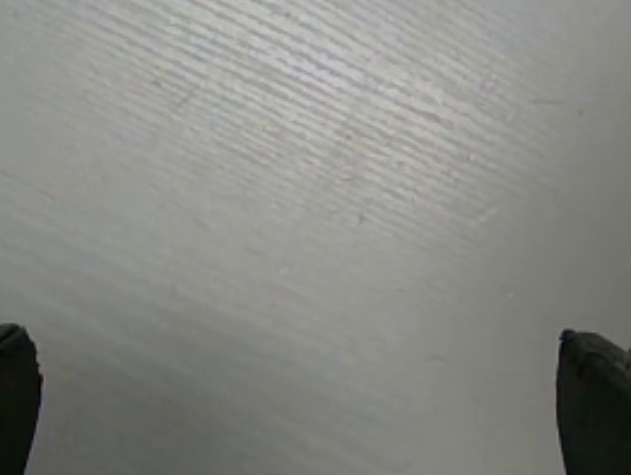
How far is point (234, 68) from where the picture was taken? Answer: About 265 mm from the camera.
100 mm: is point (275, 389) farther than that from the camera? Answer: Yes.
Roughly how far is point (494, 150) from point (275, 389) in the actual scene? Answer: 95 mm
